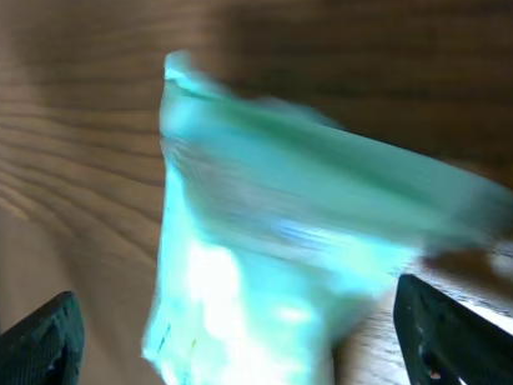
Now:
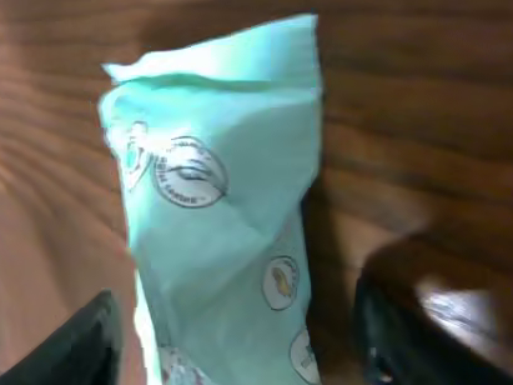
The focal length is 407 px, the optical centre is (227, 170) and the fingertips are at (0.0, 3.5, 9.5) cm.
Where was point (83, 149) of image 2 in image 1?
[102, 173]
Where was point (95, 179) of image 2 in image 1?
[115, 199]
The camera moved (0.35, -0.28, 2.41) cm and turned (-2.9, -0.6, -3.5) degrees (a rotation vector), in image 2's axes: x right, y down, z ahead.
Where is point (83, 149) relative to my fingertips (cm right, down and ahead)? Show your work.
In image 1: (102, 173)
Lens distortion: small
Corrected for the turn = (102, 173) rotated by (2.9, 0.6, 3.5) degrees = (107, 145)
Shift in x = 107 - 83 = 24 px
Pixels from centre = 107 - 227 = -120 px
Depth = (focal length × move right - pixels from centre × move ahead) / shift = (407 × 0.35 - (-120) × 2.41) / 24 = (142.45 - (-289.2)) / 24 = 431.65 / 24 = 18.0 cm
Right of the camera = (x - centre x) × depth / focal length = (83 - 227) × 18.0 / 407 = -6.4 cm
Down from the camera = (y - centre y) × depth / focal length = (149 - 170) × 18.0 / 407 = -0.9 cm
From the fingertips = (right, down, depth) - fingertips = (-6.4, -0.9, 18.0) - (0.0, 3.5, 9.5) = (-6.4, -4.4, 8.5) cm
Is that point where the fingertips would close? no
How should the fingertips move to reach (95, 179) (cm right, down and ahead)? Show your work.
In image 1: (115, 199)
Lens distortion: small
Corrected for the turn = (115, 199) rotated by (2.9, 0.6, 3.5) degrees = (119, 172)
Shift in x = 119 - 95 = 24 px
Pixels from centre = 119 - 227 = -108 px
Depth = (focal length × move right - pixels from centre × move ahead) / shift = (407 × 0.35 - (-108) × 2.41) / 24 = (142.45 - (-260.28)) / 24 = 402.73 / 24 = 16.8 cm
Right of the camera = (x - centre x) × depth / focal length = (95 - 227) × 16.8 / 407 = -5.4 cm
Down from the camera = (y - centre y) × depth / focal length = (179 - 170) × 16.8 / 407 = 0.4 cm
From the fingertips = (right, down, depth) - fingertips = (-5.4, 0.4, 16.8) - (0.0, 3.5, 9.5) = (-5.4, -3.1, 7.3) cm
Is that point where the fingertips would close? no
